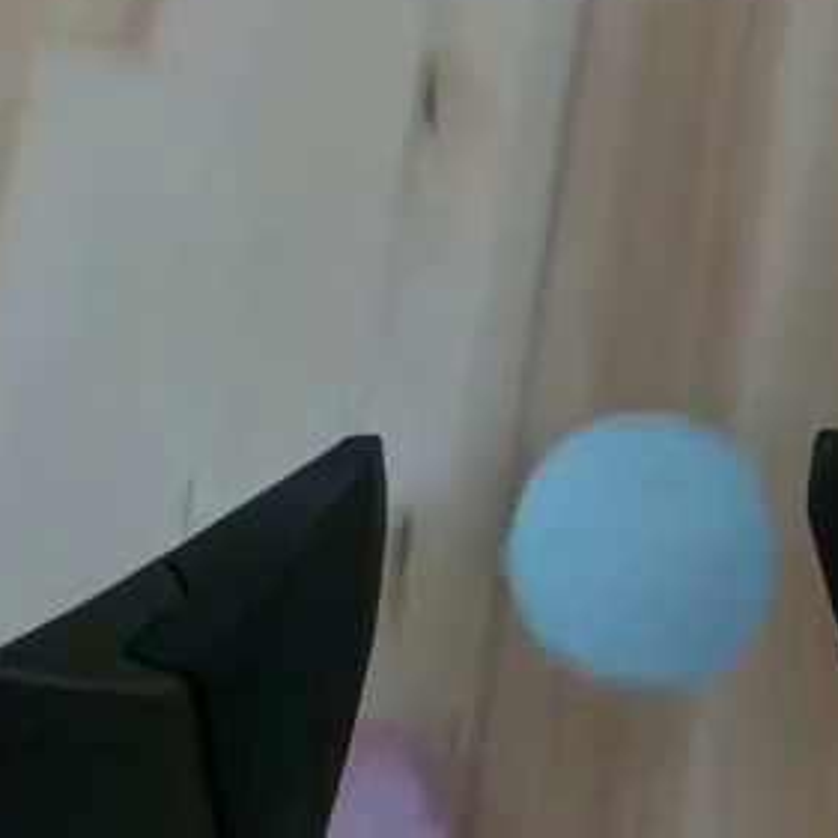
Q: I'd like to know the width of the white cap. Tell me briefly.
A: Approximately 2.6 centimetres.
Q: Need depth of the white cap from the camera. Tell me briefly.
A: Approximately 9.4 centimetres.
